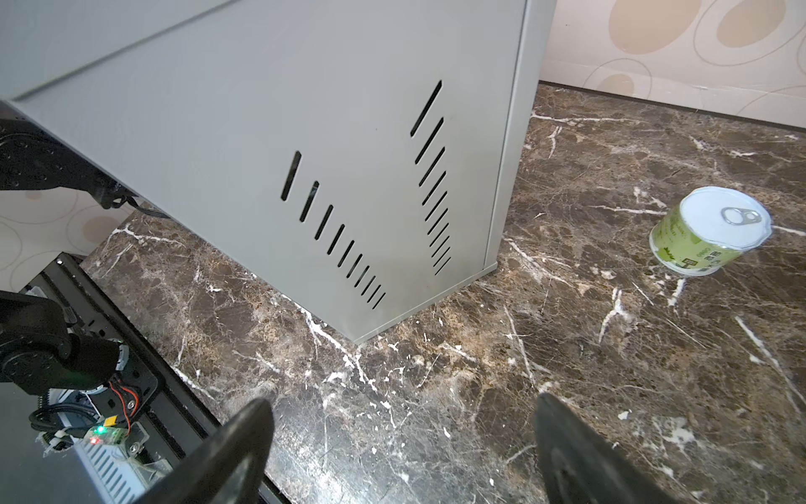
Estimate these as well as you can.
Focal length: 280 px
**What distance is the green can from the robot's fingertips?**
0.397 m

